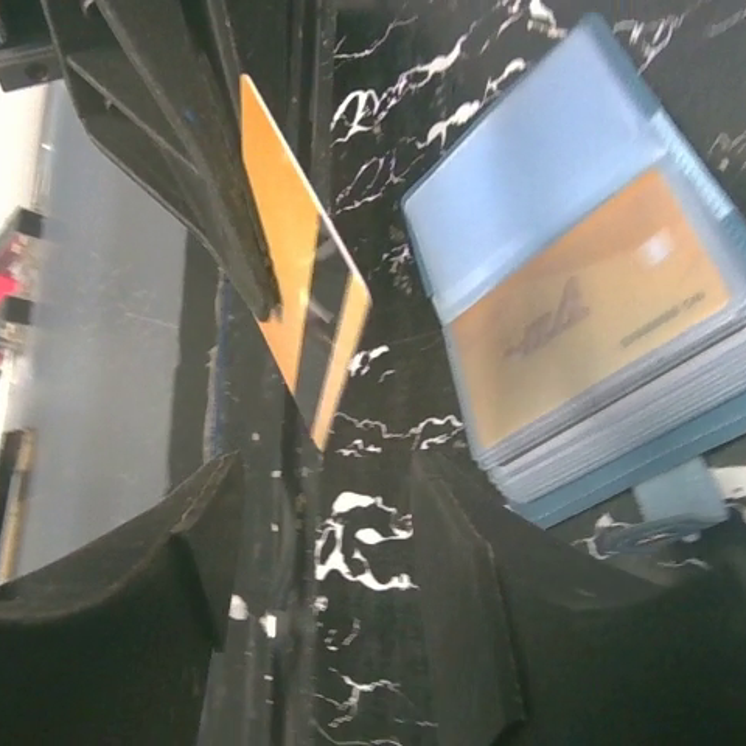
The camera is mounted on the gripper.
Only counting the approach direction, the orange-gold card @ (x=623, y=283) is forward of the fingertip plane by 64 millimetres.
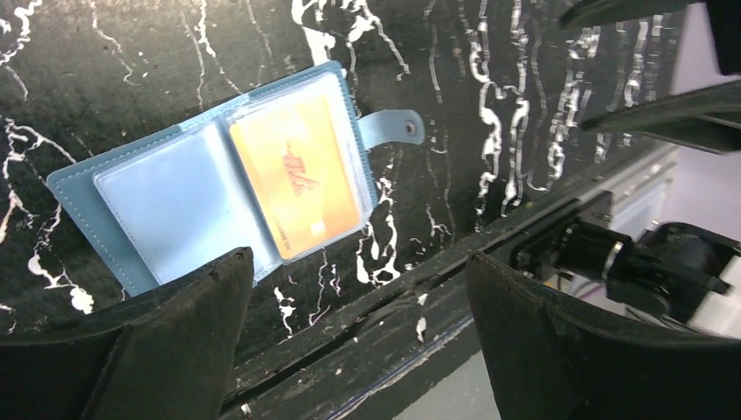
Only counting the approach direction, the orange credit card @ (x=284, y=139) is forward of the fingertip plane by 78 millimetres.
